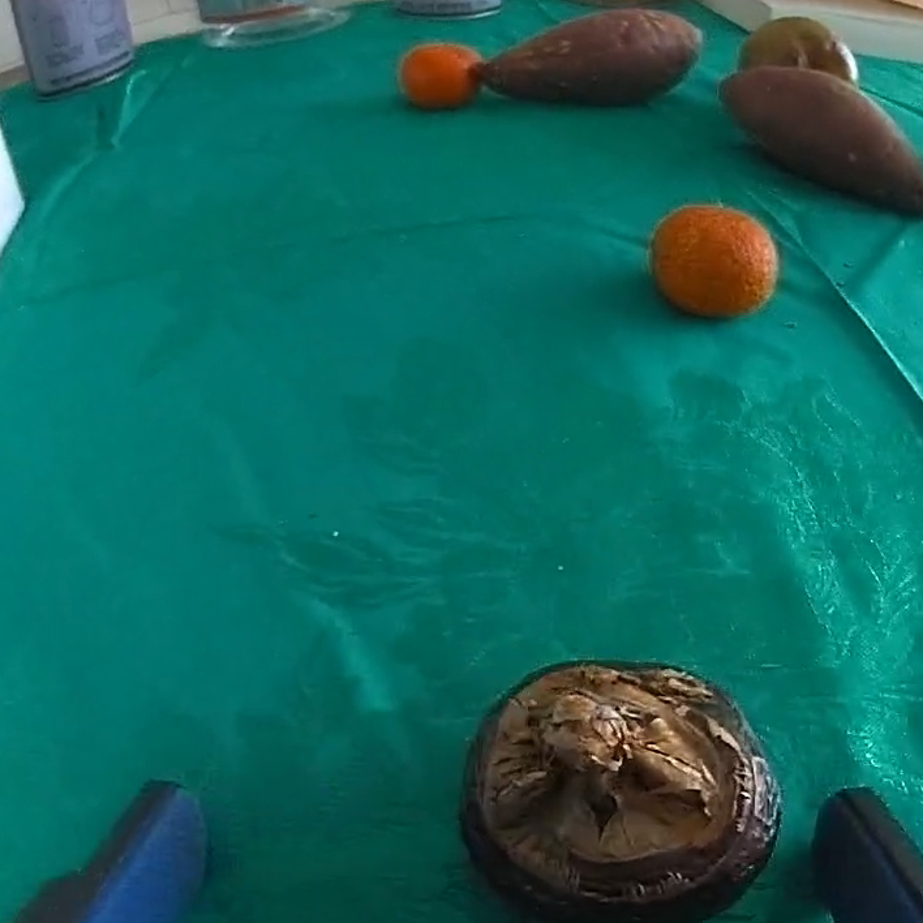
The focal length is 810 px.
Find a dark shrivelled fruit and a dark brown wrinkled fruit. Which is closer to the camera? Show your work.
Dark shrivelled fruit: pixel (619, 790), depth ≈ 9.6 cm
Dark brown wrinkled fruit: pixel (808, 119), depth ≈ 22.8 cm
Depths: 9.6 < 22.8
Closer to the camera: dark shrivelled fruit
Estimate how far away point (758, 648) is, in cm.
13.7
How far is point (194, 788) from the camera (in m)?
0.122
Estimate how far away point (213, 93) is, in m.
0.310
